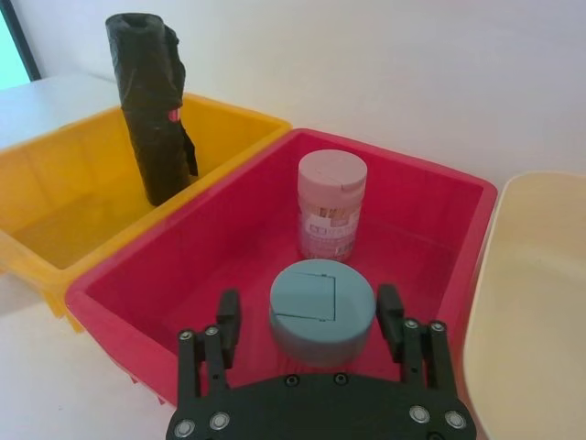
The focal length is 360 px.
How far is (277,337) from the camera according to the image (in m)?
0.16

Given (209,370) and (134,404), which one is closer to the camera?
(209,370)

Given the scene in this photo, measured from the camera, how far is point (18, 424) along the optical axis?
20.0 cm

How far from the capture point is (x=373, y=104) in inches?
15.05

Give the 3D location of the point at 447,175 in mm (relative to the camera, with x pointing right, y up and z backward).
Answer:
(117, 34, -276)

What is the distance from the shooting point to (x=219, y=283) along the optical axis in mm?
274

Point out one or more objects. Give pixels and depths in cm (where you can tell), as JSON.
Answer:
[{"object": "clear pink-lidded jar", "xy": [330, 206]}, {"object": "grey-blue capped jar", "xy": [322, 311], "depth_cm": 16.1}]

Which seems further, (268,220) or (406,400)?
(268,220)

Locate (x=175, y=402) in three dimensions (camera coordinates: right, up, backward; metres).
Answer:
(-0.048, -0.074, -0.144)

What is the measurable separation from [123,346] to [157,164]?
0.20 meters

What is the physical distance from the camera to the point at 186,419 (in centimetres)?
10.1

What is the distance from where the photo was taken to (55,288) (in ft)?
0.62

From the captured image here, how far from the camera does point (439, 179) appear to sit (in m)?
0.28

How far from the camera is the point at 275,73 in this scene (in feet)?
1.40

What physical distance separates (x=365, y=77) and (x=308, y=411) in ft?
1.13

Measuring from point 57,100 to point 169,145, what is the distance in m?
0.35

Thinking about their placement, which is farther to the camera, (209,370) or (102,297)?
(102,297)

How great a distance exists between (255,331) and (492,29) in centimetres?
30.4
